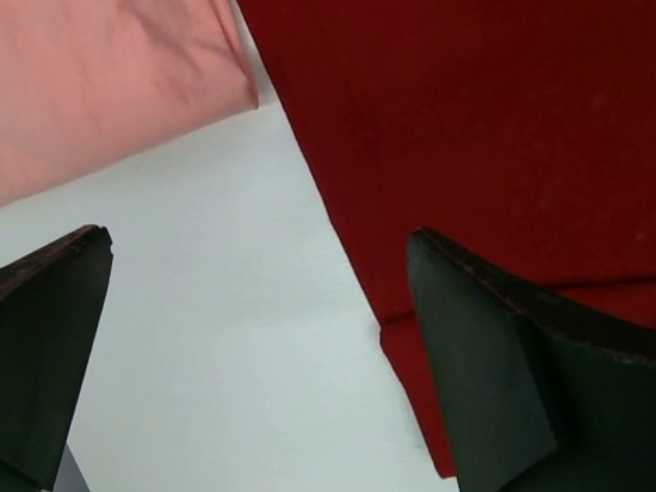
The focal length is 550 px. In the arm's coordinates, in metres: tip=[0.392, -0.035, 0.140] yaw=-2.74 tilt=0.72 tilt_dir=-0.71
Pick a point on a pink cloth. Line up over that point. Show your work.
Pink cloth: pixel (30, 23)
Spot straight below the gripper: (354, 145)
Error right in the image ≈ -0.147 m
Error up in the image ≈ 0.056 m
Image right, in the arm's axes = (cos(yaw), sin(yaw)) = (cos(-2.74), sin(-2.74)) = (-0.920, -0.391)
Image up, in the arm's axes = (-sin(yaw), cos(yaw)) = (0.391, -0.920)
Move = error right × image right + error up × image up = -0.147 × (-0.920, -0.391) + 0.056 × (0.391, -0.920) = (0.157, 0.006) m
Target = tip + move = (0.392, -0.035) + (0.157, 0.006) = (0.549, -0.029) m
Distance to move = √(0.157² + 0.006²) = 0.157 m
Lined up already (within 0.02 m)? 0.157 ≥ 0.02, so no
